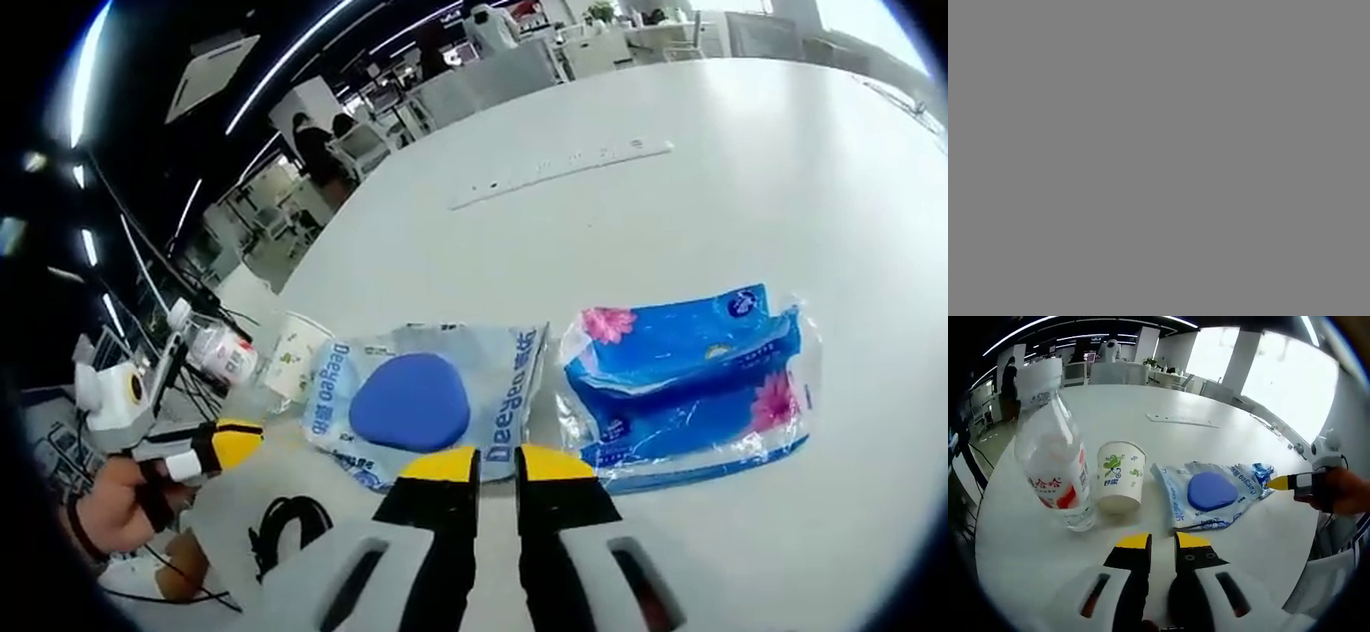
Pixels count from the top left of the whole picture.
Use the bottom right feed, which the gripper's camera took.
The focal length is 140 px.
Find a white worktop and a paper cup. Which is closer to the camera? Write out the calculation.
White worktop: pixel (1212, 441), depth ≈ 39.4 cm
Paper cup: pixel (1121, 477), depth ≈ 14.9 cm
Compare the depths: 14.9 < 39.4
Closer: paper cup
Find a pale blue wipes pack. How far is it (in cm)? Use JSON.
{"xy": [1208, 494], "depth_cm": 21.9}
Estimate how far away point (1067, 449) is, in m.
0.073
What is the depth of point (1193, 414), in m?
0.531
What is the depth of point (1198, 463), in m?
0.265
